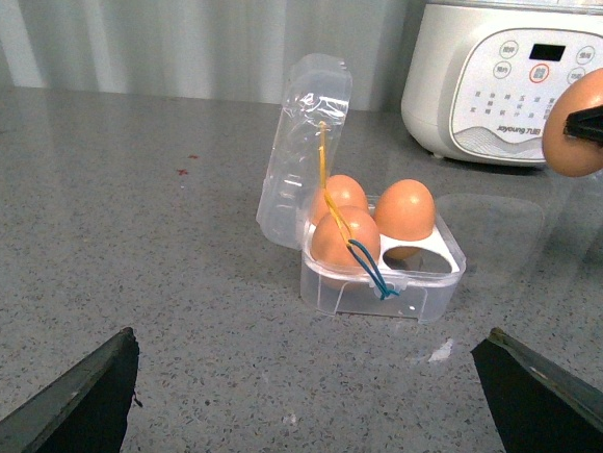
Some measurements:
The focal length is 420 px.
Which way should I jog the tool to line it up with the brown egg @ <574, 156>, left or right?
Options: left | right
right

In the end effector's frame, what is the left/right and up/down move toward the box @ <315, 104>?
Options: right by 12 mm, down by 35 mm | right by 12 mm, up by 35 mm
right by 12 mm, up by 35 mm

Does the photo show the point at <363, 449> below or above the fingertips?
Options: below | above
below

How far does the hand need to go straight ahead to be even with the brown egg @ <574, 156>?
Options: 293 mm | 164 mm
164 mm

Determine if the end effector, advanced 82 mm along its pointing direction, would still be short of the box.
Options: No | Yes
Yes

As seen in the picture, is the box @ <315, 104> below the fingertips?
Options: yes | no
no

